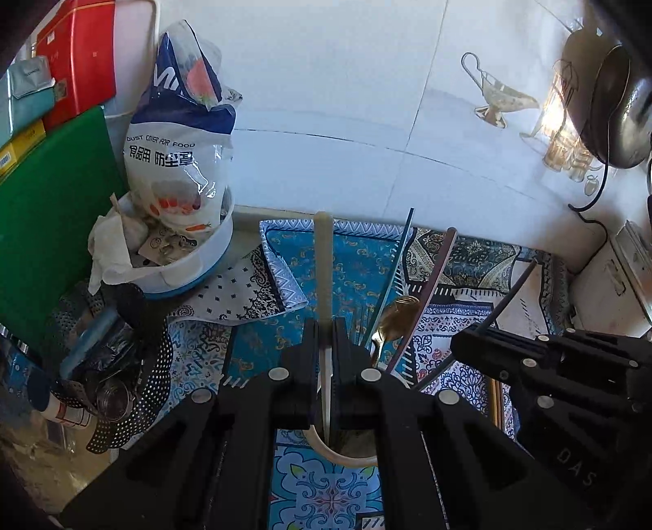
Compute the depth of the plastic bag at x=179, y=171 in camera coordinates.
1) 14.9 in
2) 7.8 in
2) 7.8 in
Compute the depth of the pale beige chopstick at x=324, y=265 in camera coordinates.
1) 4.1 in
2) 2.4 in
1) 4.1 in
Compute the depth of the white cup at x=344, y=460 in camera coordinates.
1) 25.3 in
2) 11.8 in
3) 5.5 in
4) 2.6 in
3) 5.5 in
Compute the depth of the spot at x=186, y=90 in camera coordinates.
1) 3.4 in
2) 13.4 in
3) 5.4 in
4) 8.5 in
3) 5.4 in
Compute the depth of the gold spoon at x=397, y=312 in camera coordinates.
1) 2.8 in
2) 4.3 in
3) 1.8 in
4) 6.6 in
4) 6.6 in
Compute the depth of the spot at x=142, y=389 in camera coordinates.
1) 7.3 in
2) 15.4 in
1) 7.3 in
